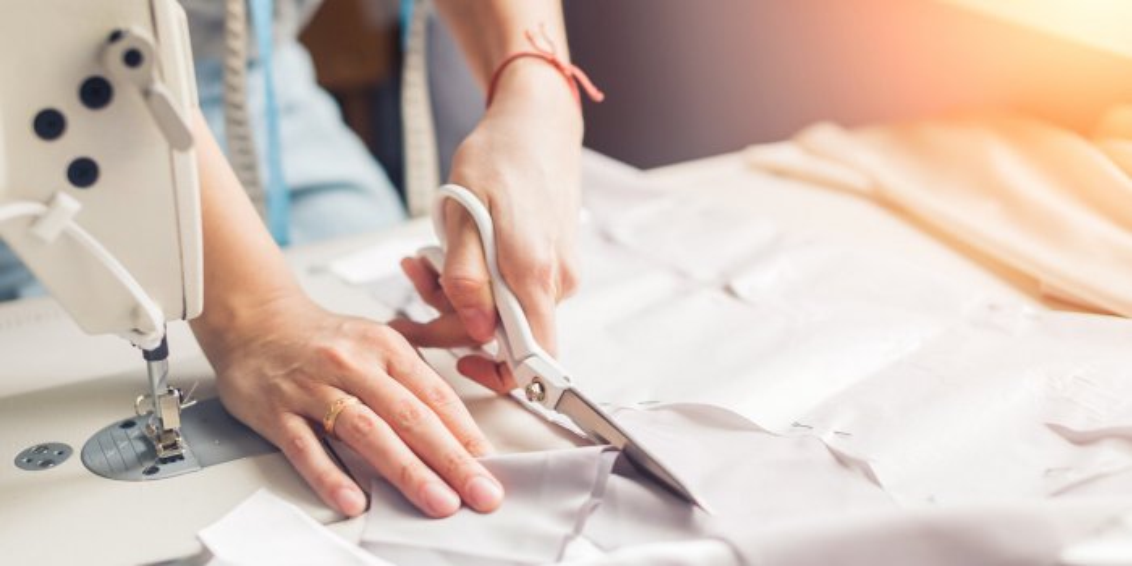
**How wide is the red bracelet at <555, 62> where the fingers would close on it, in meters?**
~0.062 m

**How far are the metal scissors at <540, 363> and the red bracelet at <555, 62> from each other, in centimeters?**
~23.3 cm

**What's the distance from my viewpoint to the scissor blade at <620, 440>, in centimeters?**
~78.5 cm

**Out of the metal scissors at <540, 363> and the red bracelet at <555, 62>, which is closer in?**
the metal scissors

